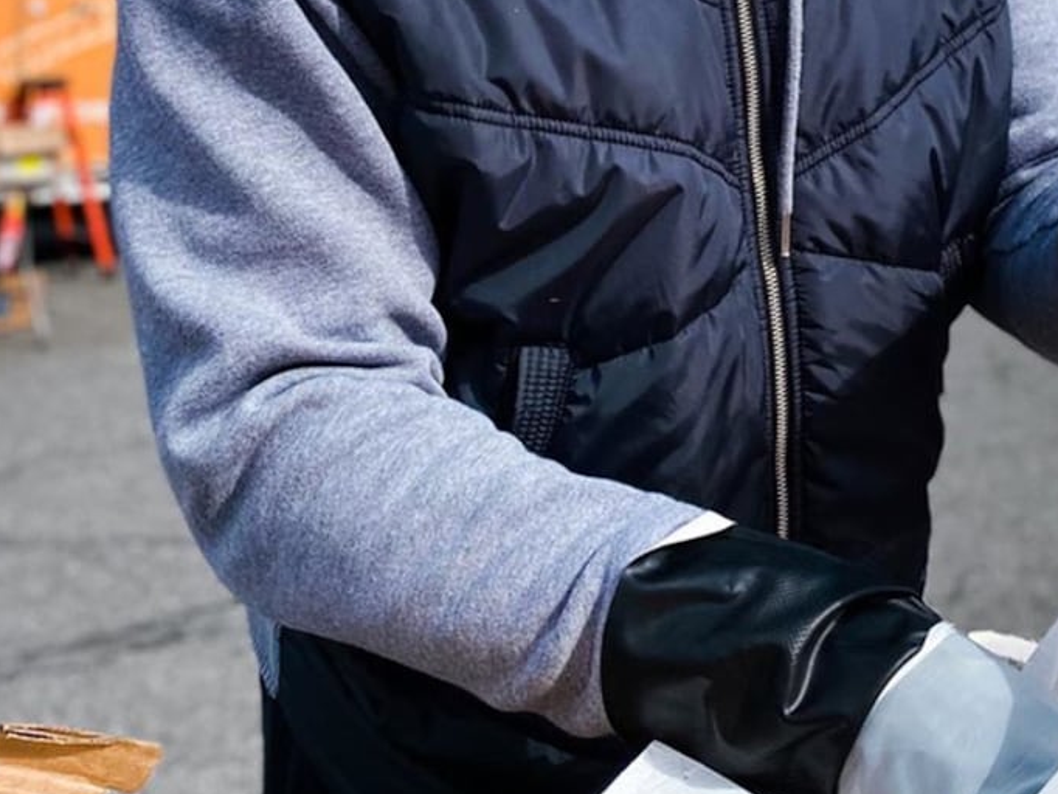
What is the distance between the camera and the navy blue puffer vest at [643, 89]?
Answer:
1.41 m
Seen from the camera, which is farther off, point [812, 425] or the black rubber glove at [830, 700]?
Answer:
point [812, 425]
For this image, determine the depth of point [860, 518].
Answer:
1.50 m
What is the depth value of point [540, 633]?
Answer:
1.22 m
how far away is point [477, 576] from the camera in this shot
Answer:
1.23 m
